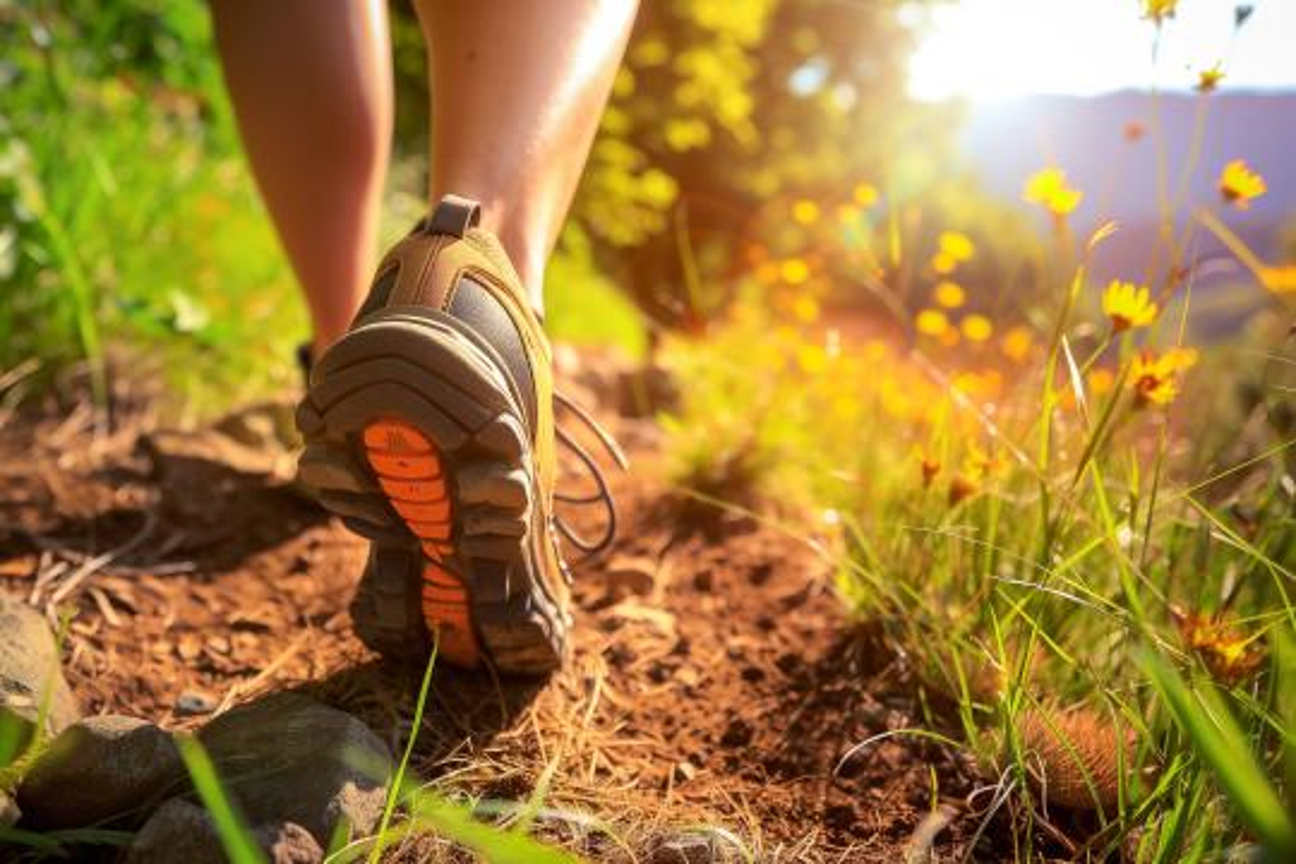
**Question:** How much extra distance from the camera does the shoe lace seen at 594,476 have compared with the hiking boot seen at 447,457?
(A) 4.2 in (B) 2.2 in (C) 8.2 in (D) 15.8 in
**Answer:** C

**Question:** Farther one, the spot at 262,598 or the pebble seen at 301,764?
(A) the spot at 262,598 (B) the pebble seen at 301,764
**Answer:** A

**Question:** Measure the straight-line distance from the hiking boot seen at 447,457 to the shoe lace seen at 594,476.
(A) 17.1 in (B) 4.1 in (C) 8.4 in (D) 34.9 in
**Answer:** C

**Question:** how far behind the spot at 1134,303, depth-wise, is the spot at 654,685?
(A) 4.0 in (B) 1.8 in (C) 1.2 in (D) 2.7 in
**Answer:** A

